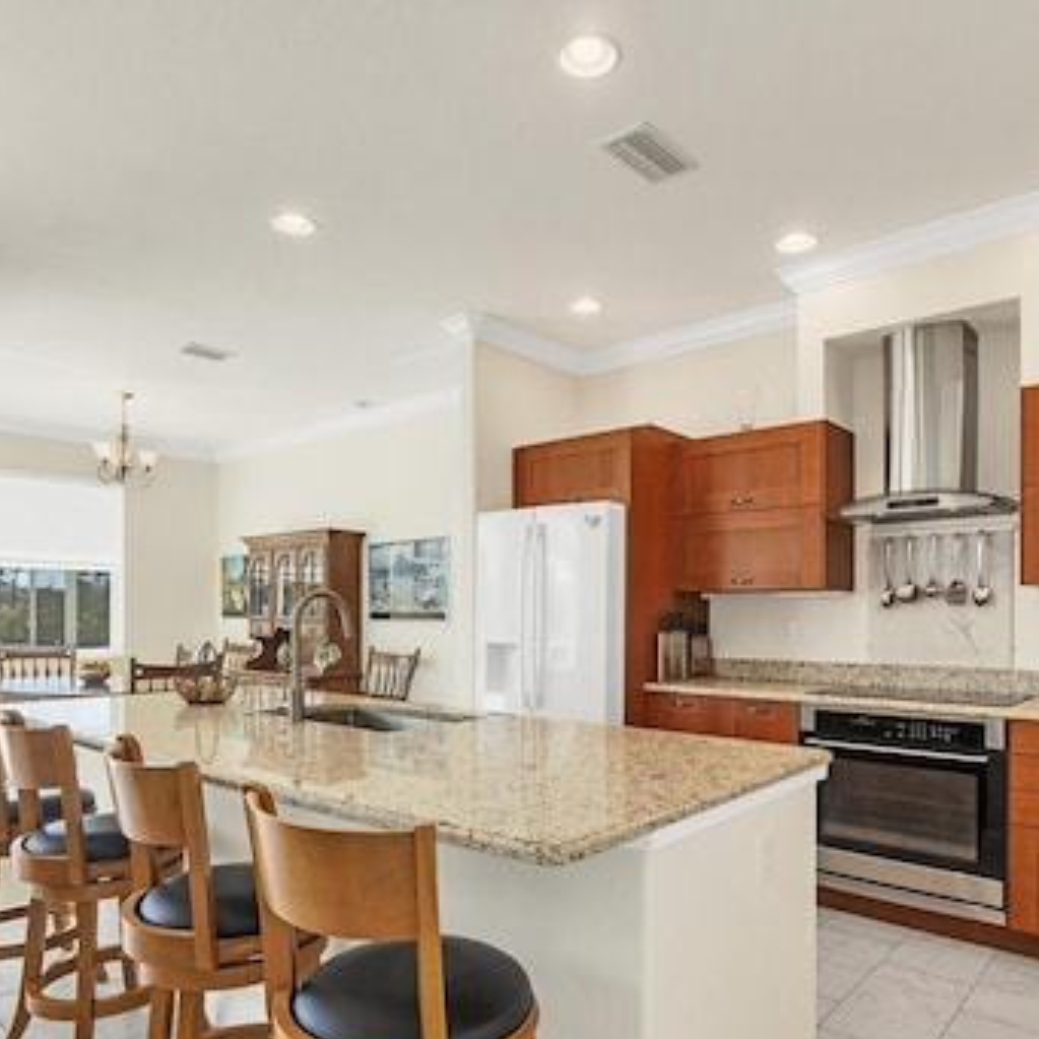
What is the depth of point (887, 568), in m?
4.113
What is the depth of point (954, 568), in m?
3.885
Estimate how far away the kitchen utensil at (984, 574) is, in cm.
380.9
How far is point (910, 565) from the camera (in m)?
4.031
